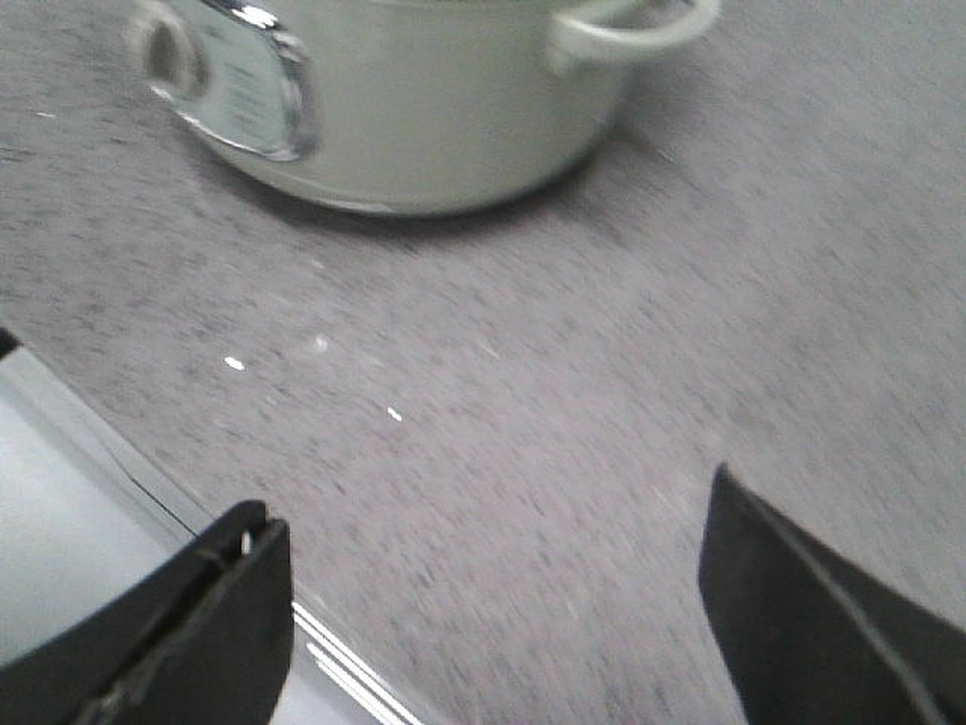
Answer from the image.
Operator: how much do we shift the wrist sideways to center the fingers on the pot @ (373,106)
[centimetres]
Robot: 4.5 centimetres to the left
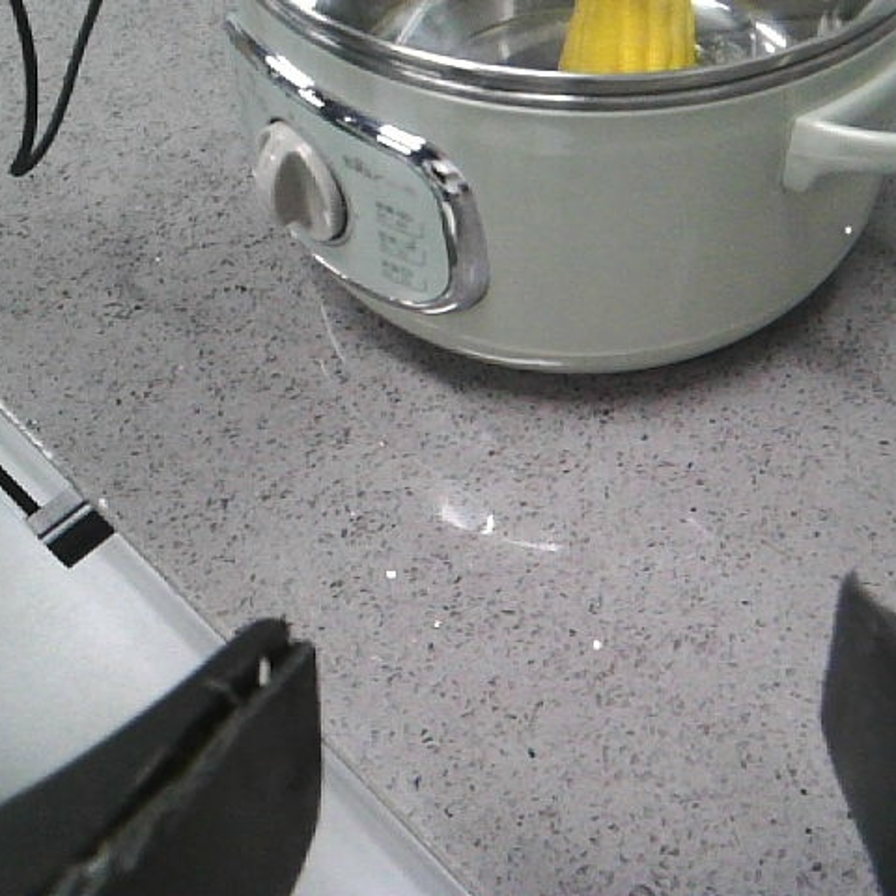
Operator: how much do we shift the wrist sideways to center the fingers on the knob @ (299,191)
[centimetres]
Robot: 8.3 centimetres to the left
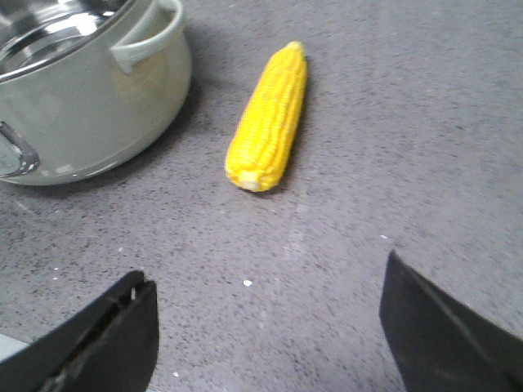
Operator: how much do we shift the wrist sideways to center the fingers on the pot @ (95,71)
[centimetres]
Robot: 12.5 centimetres to the left
